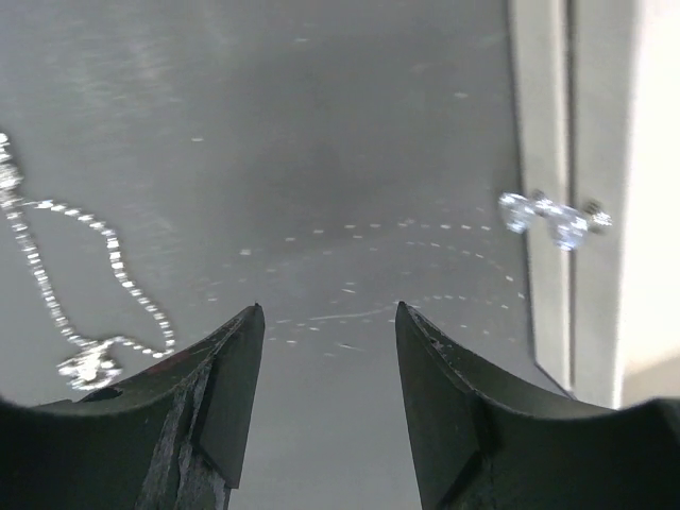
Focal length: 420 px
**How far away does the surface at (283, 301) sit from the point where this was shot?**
21.3 centimetres

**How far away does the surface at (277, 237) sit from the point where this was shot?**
19.9 centimetres

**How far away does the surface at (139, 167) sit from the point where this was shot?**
17.4 centimetres

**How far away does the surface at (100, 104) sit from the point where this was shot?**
16.3 centimetres

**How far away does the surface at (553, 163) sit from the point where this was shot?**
18.3 centimetres

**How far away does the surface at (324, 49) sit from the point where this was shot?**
17.2 centimetres

